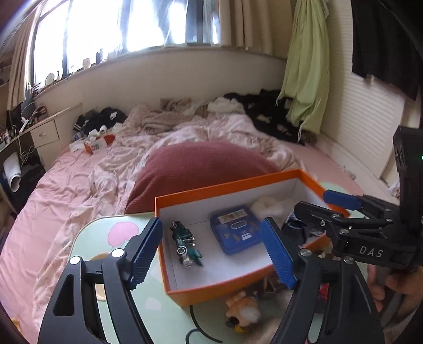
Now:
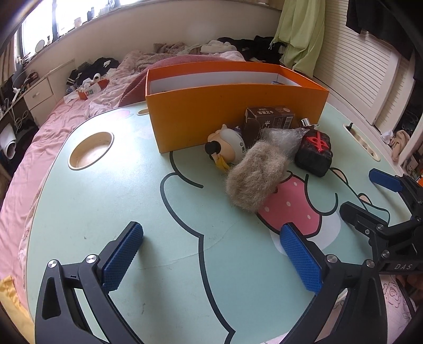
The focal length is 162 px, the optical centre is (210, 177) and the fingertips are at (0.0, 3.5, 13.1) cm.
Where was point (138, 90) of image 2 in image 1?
[145, 198]
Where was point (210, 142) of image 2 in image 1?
[230, 318]
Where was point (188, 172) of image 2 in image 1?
[209, 329]
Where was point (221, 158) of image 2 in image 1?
[239, 327]
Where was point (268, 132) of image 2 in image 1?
[283, 296]
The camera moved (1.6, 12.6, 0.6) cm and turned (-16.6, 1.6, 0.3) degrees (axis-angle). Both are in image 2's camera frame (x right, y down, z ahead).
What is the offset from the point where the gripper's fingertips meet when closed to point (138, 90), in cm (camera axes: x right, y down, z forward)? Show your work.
Match in image 1: (145, 198)
Lens distortion: too large to triangulate
Depth by eye ≈ 25.2 cm
Right of the camera ≈ -13.6 cm
Down from the camera ≈ -16.3 cm
Offset = (right, down, depth) - fingertips = (-13.6, -16.3, 25.2) - (0.0, 3.5, 13.1) = (-13.6, -19.8, 12.1) cm
Between the fingers? no
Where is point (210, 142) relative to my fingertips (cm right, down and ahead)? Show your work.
Match in image 1: (230, 318)
Lens distortion: too large to triangulate
Depth by eye ≈ 13.6 cm
Right of the camera = (x - centre x) * depth / focal length = (210 - 210) * 13.6 / 162 = 0.0 cm
Down from the camera = (y - centre y) * depth / focal length = (142 - 177) * 13.6 / 162 = -2.9 cm
Offset = (right, down, depth) - fingertips = (0.0, -2.9, 13.6) - (0.0, 3.5, 13.1) = (0.0, -6.4, 0.5) cm
Between the fingers? no
